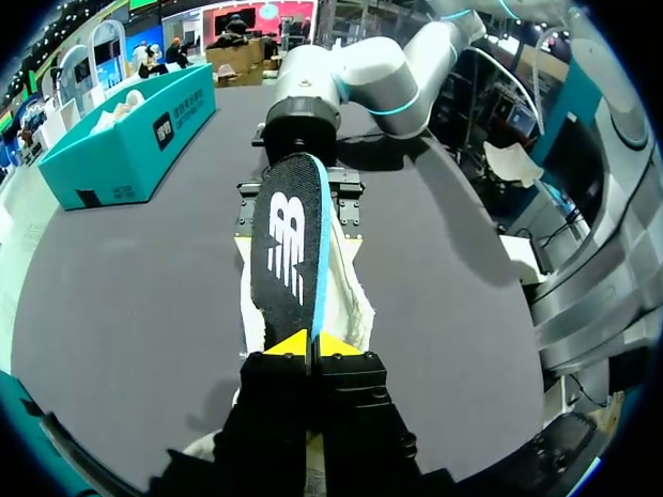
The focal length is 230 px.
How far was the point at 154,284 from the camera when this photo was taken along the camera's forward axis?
7.86 inches

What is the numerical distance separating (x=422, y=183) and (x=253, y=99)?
52.1 centimetres

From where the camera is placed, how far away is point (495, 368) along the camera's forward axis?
20.0 centimetres

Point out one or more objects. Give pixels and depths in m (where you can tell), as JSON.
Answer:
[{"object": "black insole", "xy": [290, 245], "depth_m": 0.129}, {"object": "shoe", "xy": [353, 304]}]

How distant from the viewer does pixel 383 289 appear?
0.808ft

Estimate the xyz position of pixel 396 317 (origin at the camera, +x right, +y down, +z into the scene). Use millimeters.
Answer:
(70, 74, 228)

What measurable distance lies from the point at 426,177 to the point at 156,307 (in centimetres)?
47.2

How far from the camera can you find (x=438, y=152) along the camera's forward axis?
0.48 m

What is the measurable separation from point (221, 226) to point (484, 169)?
286.3 centimetres

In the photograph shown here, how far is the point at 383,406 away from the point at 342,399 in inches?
0.59

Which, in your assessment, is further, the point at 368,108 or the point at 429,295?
the point at 368,108

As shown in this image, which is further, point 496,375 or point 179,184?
point 179,184

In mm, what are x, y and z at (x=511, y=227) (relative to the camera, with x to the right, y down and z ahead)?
(970, -115, 928)

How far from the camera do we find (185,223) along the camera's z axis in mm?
254

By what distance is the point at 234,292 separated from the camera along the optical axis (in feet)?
0.71

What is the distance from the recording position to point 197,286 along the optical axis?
0.21m

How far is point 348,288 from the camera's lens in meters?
0.14

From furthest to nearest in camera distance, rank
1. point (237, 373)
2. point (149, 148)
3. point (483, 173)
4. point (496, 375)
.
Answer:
point (483, 173) → point (149, 148) → point (496, 375) → point (237, 373)
